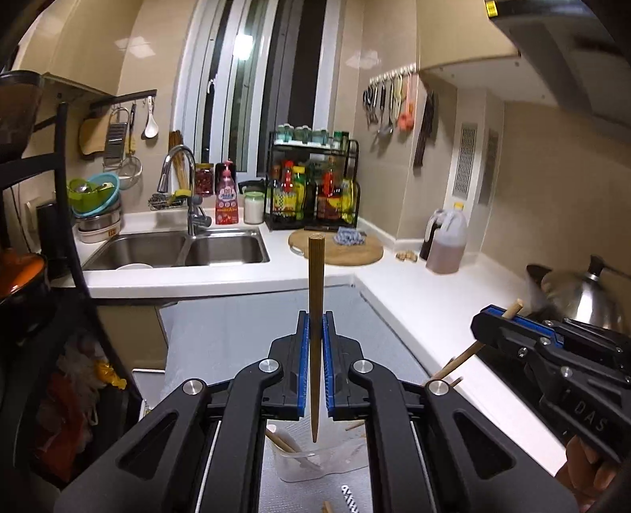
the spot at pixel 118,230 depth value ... 0.834 metres.
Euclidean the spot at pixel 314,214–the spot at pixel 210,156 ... 0.598 metres.
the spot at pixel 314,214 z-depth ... 1.093 metres.
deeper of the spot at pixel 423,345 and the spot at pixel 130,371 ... The spot at pixel 130,371.
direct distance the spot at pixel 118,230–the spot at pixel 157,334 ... 0.591 metres.
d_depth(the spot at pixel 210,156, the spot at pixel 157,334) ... 0.458 metres.
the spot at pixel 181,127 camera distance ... 0.939 metres.
